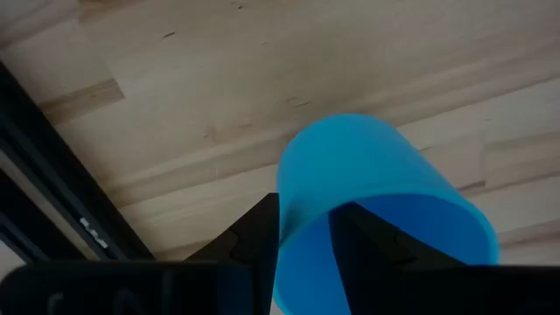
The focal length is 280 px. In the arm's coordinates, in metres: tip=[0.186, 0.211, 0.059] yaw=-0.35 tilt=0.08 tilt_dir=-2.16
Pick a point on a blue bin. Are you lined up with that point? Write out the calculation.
Blue bin: pixel (351, 161)
Going straight down, the gripper lands at: (303, 164)
Error right in the image ≈ 0.017 m
Error up in the image ≈ 0.016 m
Image right, in the arm's axes = (cos(yaw), sin(yaw)) = (cos(-0.35), sin(-0.35)) = (0.939, -0.343)
Image up, in the arm's axes = (-sin(yaw), cos(yaw)) = (0.343, 0.939)
Move = error right × image right + error up × image up = 0.017 × (0.939, -0.343) + 0.016 × (0.343, 0.939) = (0.021, 0.009) m
New position = tip + move = (0.186, 0.211) + (0.021, 0.009) = (0.207, 0.220) m
Distance to move = √(0.021² + 0.009²) = 0.023 m
Lined up (within 0.02 m)? 0.023 ≥ 0.02, so no
